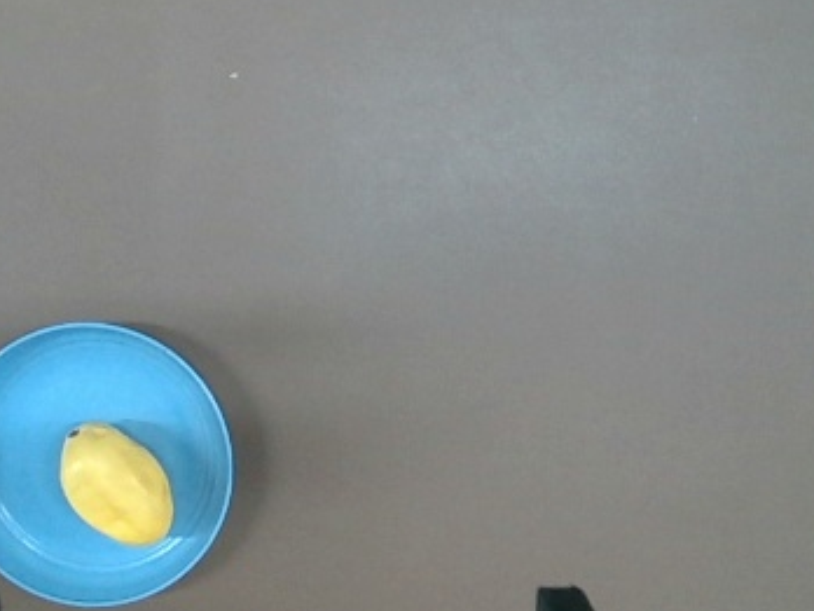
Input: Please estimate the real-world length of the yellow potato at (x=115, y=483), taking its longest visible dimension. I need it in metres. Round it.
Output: 0.09 metres.
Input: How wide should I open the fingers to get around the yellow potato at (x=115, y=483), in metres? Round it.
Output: 0.06 metres.
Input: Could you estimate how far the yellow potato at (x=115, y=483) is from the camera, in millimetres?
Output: 584 millimetres.
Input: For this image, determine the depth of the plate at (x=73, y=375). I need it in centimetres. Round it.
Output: 63 centimetres.
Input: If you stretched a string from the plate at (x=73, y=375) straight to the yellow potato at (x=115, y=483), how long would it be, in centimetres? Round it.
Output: 9 centimetres.
